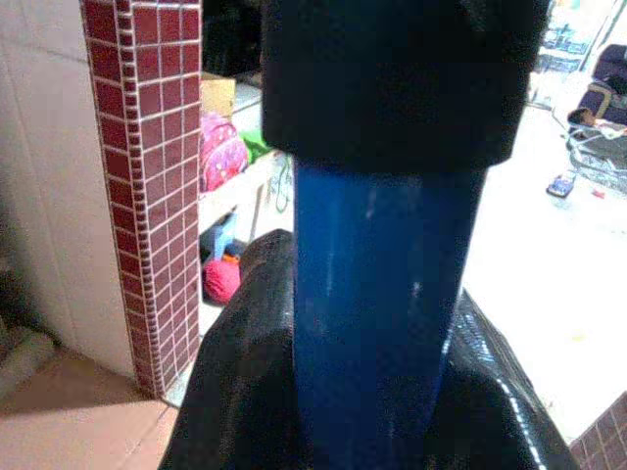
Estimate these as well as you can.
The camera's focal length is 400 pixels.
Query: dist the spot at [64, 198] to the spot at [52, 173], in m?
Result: 0.048 metres
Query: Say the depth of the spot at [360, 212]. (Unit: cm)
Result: 5.5 centimetres
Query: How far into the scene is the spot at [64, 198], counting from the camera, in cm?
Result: 75.3 centimetres
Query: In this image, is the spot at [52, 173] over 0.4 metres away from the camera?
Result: yes
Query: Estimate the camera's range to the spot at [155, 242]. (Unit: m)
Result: 0.731 metres
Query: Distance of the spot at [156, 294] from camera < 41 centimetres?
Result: no
